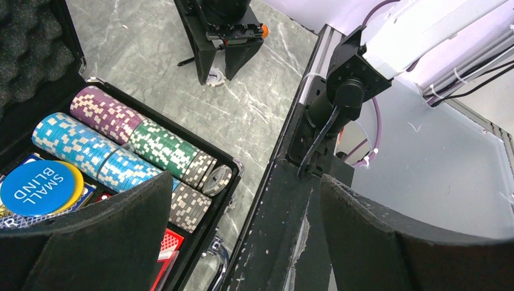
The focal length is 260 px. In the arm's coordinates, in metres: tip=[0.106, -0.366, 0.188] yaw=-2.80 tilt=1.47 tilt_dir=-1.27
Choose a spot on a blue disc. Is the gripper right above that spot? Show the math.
Blue disc: pixel (38, 186)
Spot straight below the gripper: (200, 233)
Error right in the picture ≈ -0.142 m
Error up in the picture ≈ 0.024 m
Picture right, in the arm's axes = (cos(yaw), sin(yaw)) = (cos(-2.80), sin(-2.80)) = (-0.942, -0.335)
Picture up, in the arm's axes = (-sin(yaw), cos(yaw)) = (0.335, -0.942)
Move = error right * picture right + error up * picture up = -0.142 * (-0.942, -0.335) + 0.024 * (0.335, -0.942) = (0.142, 0.025) m
Target = tip + move = (0.106, -0.366) + (0.142, 0.025) = (0.248, -0.341) m
Length of the move = sqrt(0.142^2 + 0.025^2) = 0.144 m
Lined up (within 0.02 m)? 0.144 >= 0.02, so no
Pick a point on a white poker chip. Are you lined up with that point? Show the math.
White poker chip: pixel (216, 79)
Spot straight below the gripper: (200, 233)
Error right in the picture ≈ 0.000 m
Error up in the picture ≈ 0.240 m
Picture right, in the arm's axes = (cos(yaw), sin(yaw)) = (cos(-2.80), sin(-2.80)) = (-0.942, -0.335)
Picture up, in the arm's axes = (-sin(yaw), cos(yaw)) = (0.335, -0.942)
Move = error right * picture right + error up * picture up = 0.000 * (-0.942, -0.335) + 0.240 * (0.335, -0.942) = (0.080, -0.226) m
Target = tip + move = (0.106, -0.366) + (0.080, -0.226) = (0.186, -0.592) m
Length of the move = sqrt(0.080^2 + (-0.226)^2) = 0.240 m
Lined up (within 0.02 m)? 0.240 >= 0.02, so no
